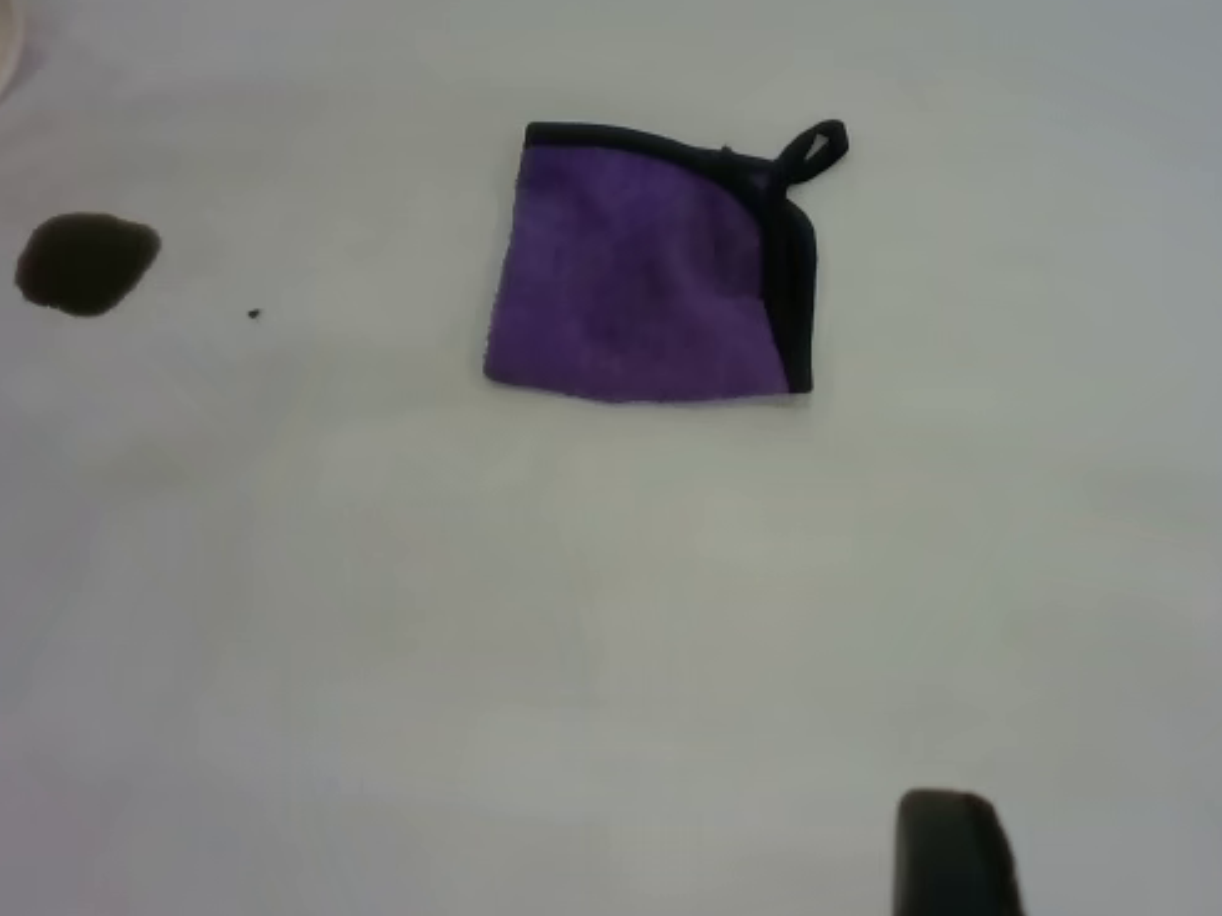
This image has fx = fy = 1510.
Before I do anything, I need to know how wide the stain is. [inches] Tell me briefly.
That'd be about 1.9in.
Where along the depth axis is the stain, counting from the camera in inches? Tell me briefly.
About 22.9in from the camera.
